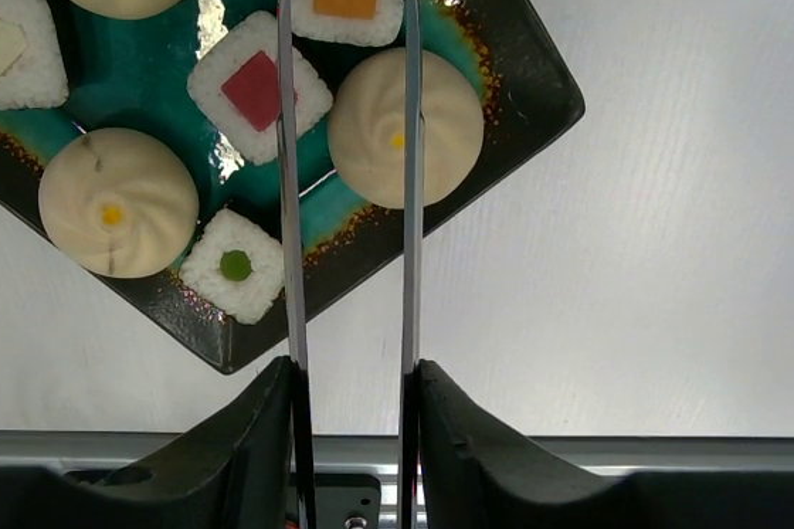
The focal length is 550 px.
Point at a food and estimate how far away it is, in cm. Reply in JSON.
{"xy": [119, 207], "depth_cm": 20.2}
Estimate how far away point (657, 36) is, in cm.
22.3
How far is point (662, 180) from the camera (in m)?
0.26
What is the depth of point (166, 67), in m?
0.21
